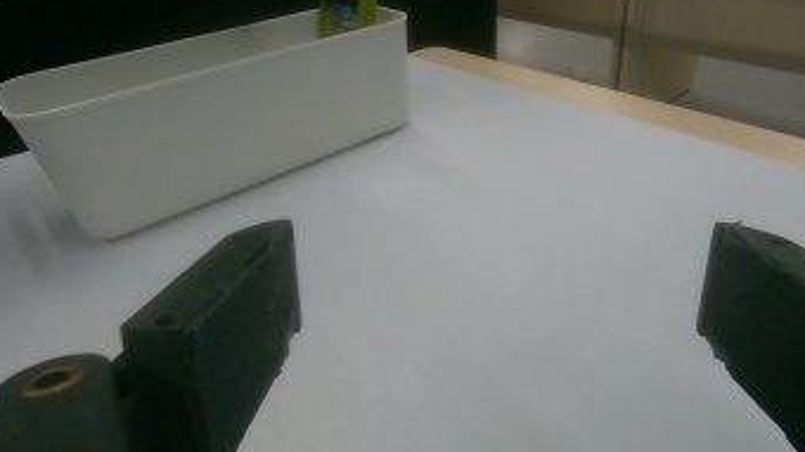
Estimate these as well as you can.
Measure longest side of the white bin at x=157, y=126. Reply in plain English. Best guess, 0.258 m.
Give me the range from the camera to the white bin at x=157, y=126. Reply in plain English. Somewhere near 0.324 m.
